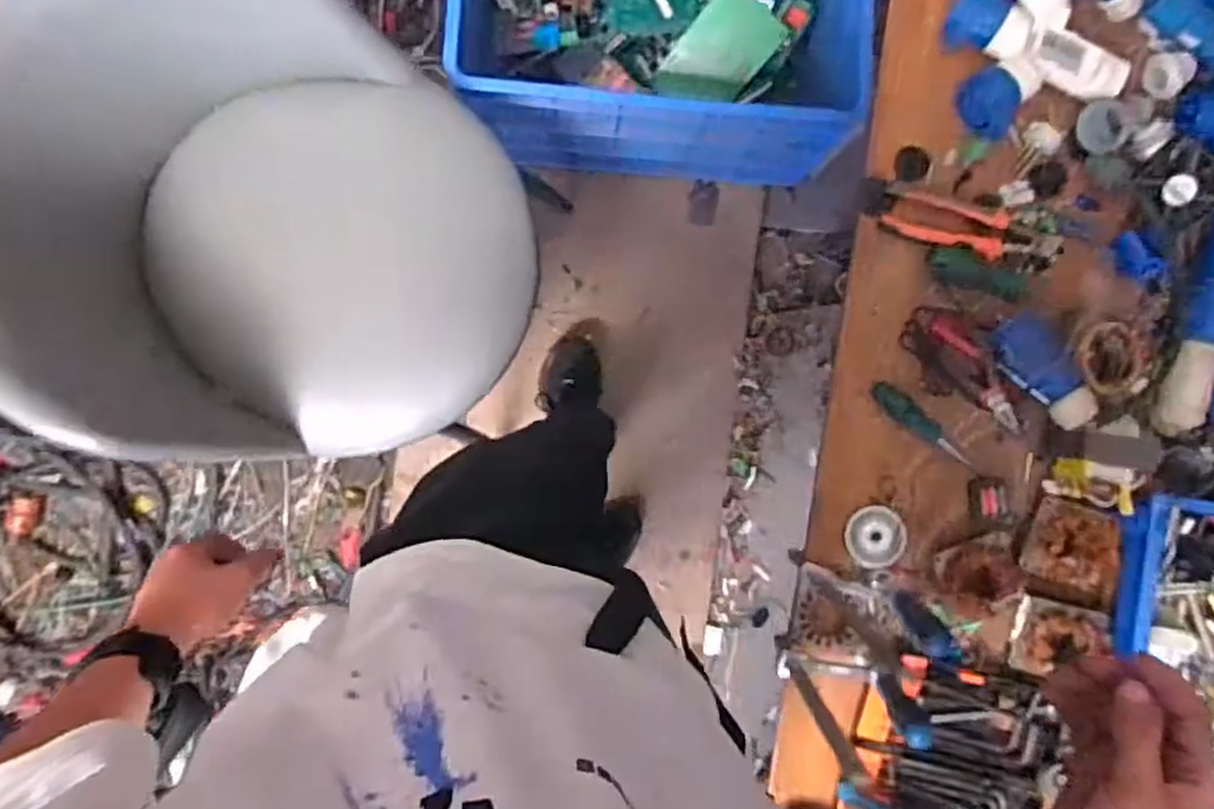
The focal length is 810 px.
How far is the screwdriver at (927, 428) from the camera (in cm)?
86.7
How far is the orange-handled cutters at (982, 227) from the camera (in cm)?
87.0
